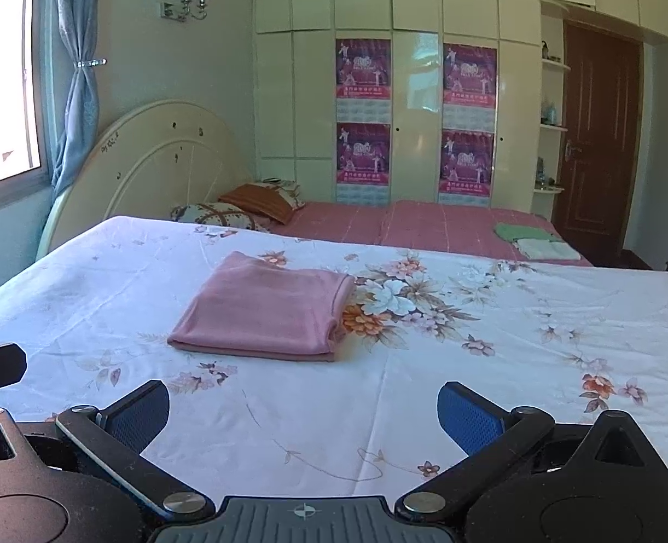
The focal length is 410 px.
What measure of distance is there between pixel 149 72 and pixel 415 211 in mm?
1546

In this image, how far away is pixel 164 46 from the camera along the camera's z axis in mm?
1639

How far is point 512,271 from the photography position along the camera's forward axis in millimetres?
833

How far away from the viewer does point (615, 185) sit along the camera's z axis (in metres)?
3.027

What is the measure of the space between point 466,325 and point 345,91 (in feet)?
8.238

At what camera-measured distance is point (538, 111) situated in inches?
100.84

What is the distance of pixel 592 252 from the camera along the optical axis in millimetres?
3217

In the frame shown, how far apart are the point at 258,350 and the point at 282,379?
0.073m

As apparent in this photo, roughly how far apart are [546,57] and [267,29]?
213.8cm

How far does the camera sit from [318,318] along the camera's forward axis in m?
0.632

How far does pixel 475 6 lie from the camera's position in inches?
91.66

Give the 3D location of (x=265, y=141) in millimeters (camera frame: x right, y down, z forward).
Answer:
(-507, -979, 2947)

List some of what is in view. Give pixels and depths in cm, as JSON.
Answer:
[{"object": "round headboard", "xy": [152, 171], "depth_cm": 161.9}]

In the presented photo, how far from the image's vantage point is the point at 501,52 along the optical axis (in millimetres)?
2434

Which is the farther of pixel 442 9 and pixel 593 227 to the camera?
pixel 593 227

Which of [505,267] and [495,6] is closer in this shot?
[505,267]

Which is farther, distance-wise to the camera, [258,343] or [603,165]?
[603,165]

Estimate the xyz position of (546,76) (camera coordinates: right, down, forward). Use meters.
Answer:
(1.738, -1.576, 2.730)
